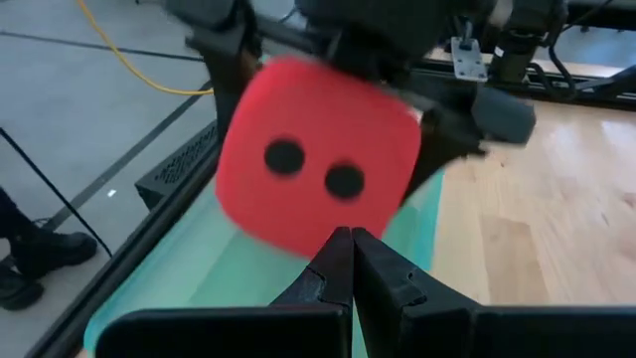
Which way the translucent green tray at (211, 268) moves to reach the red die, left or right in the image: right.
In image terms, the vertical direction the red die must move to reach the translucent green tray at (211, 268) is down.
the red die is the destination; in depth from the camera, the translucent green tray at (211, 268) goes closer
